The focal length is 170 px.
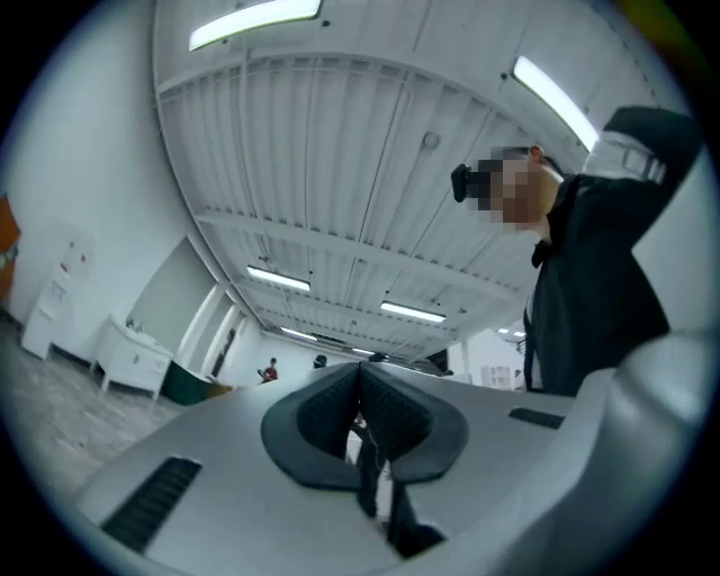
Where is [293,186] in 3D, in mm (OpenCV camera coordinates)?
(-755, -1094, 1756)

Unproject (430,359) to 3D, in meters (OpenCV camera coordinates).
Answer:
(2.365, 2.605, 5.005)

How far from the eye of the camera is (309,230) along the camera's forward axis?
2.223 meters

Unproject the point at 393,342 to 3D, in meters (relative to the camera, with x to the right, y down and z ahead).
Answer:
(1.081, 1.926, 4.972)

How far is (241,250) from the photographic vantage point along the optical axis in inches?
112.71

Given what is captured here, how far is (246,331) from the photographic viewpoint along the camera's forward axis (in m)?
4.578

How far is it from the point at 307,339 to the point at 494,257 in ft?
16.990

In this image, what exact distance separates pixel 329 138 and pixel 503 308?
3.874 m

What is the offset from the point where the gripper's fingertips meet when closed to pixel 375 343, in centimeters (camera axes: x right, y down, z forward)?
(51.9, 190.6, 489.2)

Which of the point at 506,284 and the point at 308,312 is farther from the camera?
the point at 308,312

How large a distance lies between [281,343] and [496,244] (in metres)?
5.833

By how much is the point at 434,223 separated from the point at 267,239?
245.4 cm

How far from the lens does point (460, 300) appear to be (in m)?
2.861

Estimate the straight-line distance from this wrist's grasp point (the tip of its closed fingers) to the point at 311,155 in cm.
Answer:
194.0

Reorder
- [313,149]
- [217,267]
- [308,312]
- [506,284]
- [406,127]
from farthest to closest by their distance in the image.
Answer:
[308,312], [217,267], [506,284], [313,149], [406,127]

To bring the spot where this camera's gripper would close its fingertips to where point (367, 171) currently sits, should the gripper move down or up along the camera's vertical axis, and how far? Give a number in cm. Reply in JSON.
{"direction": "up", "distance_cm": 113.3}

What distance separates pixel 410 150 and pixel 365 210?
809mm

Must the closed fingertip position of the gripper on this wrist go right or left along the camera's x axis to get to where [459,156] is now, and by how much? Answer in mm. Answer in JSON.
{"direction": "right", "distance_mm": 919}

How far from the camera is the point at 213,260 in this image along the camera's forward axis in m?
2.962

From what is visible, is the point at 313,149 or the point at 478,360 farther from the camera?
the point at 478,360

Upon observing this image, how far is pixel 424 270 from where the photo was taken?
7.291ft

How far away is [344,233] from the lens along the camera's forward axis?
7.195 ft

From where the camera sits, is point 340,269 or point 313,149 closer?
point 313,149

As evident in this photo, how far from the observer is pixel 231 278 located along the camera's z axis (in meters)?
3.432

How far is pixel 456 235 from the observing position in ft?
6.168

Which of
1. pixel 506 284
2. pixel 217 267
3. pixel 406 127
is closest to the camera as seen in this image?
pixel 406 127

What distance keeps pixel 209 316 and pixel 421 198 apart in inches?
183.51
